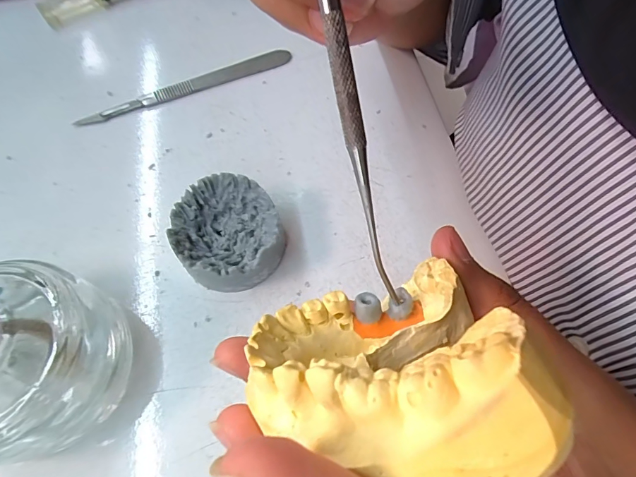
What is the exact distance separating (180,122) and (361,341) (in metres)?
0.19

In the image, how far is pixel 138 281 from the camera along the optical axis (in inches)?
7.82

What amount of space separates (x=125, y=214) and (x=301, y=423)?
0.587 ft

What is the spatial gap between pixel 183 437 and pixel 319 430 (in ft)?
0.41

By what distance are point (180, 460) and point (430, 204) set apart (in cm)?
17.8

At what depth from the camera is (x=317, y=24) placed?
0.10 meters

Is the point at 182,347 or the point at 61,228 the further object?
the point at 61,228

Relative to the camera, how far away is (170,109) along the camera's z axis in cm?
24.8

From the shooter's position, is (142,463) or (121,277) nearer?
(142,463)

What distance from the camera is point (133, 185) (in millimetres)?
223

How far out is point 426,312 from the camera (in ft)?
0.37

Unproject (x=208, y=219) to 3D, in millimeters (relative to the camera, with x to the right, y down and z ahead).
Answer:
(-55, -9, 200)

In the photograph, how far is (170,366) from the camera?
182 mm

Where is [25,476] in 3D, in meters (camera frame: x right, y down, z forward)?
(-0.116, 0.094, 0.158)

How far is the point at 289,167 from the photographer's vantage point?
0.23 m

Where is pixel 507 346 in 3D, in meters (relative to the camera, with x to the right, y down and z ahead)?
(0.029, 0.016, 0.060)

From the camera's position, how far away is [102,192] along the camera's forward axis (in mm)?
221

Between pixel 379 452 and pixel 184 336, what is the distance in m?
0.14

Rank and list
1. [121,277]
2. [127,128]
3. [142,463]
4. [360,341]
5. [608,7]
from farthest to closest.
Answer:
[127,128], [121,277], [142,463], [608,7], [360,341]

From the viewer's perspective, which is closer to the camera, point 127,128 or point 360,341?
point 360,341

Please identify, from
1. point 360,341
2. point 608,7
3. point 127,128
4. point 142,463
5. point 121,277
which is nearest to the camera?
point 360,341

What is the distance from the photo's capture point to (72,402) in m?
0.17

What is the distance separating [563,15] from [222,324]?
19.0cm
